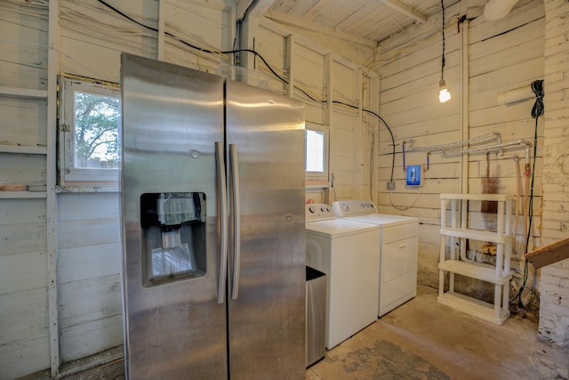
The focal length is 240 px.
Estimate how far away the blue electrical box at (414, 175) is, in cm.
292.6
